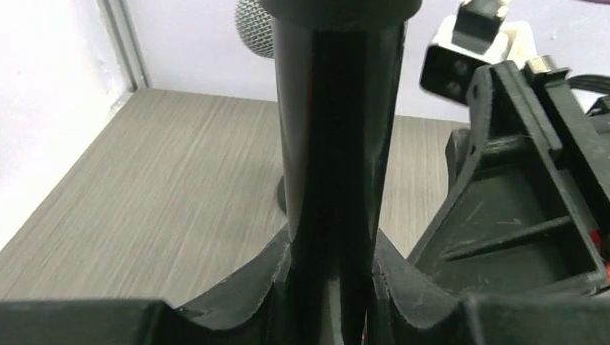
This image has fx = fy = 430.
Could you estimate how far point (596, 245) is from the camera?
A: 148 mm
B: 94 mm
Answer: A
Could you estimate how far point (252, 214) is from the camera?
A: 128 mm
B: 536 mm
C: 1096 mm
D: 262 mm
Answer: B
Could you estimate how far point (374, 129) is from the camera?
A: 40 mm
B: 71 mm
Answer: B
